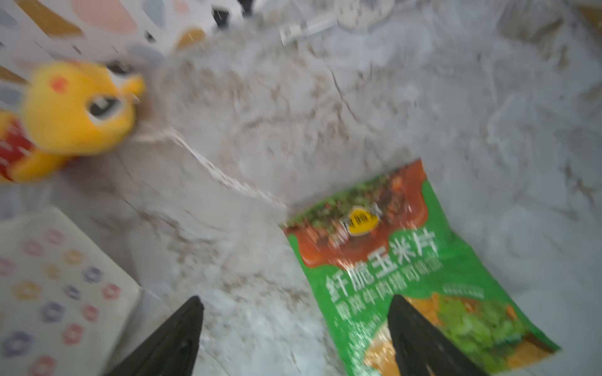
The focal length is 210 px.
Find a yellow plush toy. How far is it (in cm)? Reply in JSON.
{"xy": [78, 116], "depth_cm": 21.6}
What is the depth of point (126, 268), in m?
0.24
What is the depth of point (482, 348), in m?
0.13
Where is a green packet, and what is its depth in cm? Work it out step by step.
Position in the image: (377, 246)
Edges: (328, 326), (478, 258)
Apparent span = sqrt((478 - 328)^2 + (326 - 258)^2) = 165 px
True span ≈ 11.6 cm
Distance from the camera = focal length * true span / apparent span = 210 * 11.6 / 165 = 14.8 cm
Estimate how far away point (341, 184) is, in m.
0.20
